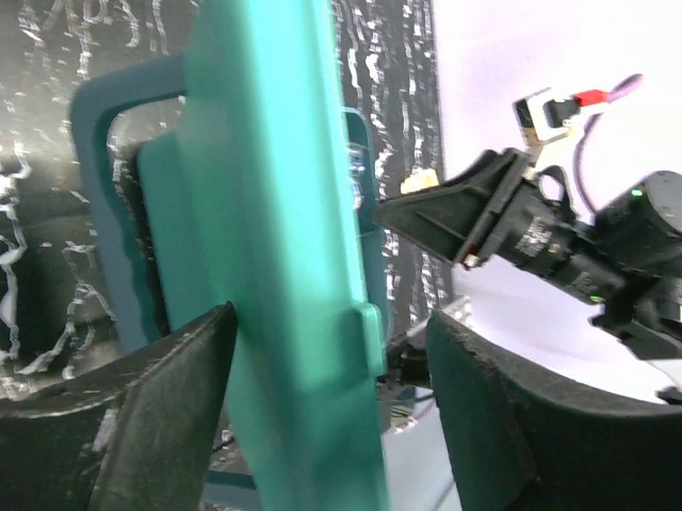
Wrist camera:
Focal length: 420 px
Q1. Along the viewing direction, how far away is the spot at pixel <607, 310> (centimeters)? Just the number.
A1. 32.8

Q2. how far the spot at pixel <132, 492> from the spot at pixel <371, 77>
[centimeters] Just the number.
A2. 62.4

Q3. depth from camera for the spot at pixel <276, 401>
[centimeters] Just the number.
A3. 11.6

